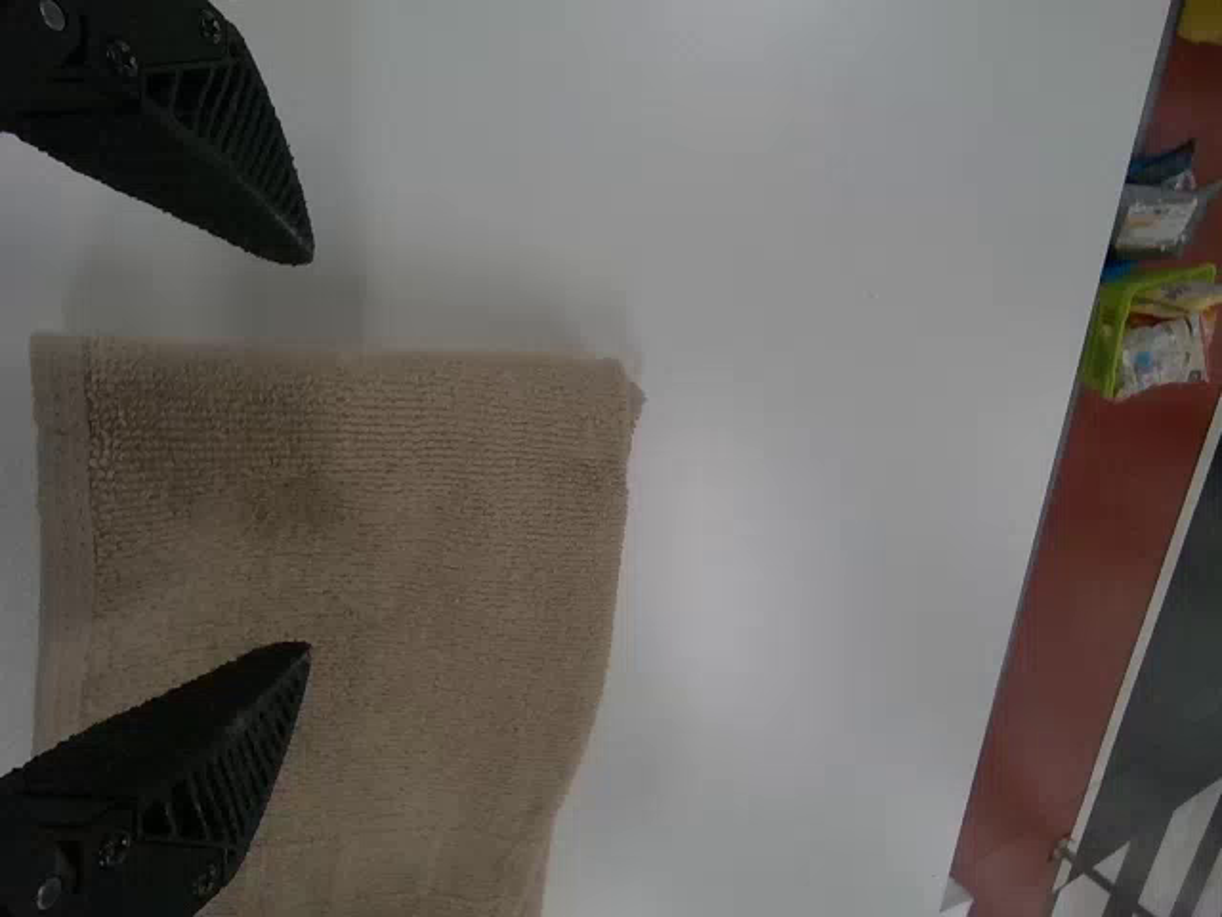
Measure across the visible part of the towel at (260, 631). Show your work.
True size ≈ 17.6 cm
Opposite edges: (41, 623), (610, 645)
Size in pixels = sqrt((610 - 41)^2 + (645 - 623)^2) = 569 px
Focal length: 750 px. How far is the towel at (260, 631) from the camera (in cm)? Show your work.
Distance from the camera = focal length * true size / size in pixels = 750 * 17.6 / 569 = 23.2 cm
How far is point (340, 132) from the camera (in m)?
0.207
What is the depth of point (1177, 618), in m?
2.844
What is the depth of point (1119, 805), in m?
3.208
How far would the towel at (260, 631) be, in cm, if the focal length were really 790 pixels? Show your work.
Distance from the camera = focal length * true size / size in pixels = 790 * 17.6 / 569 = 24.4 cm
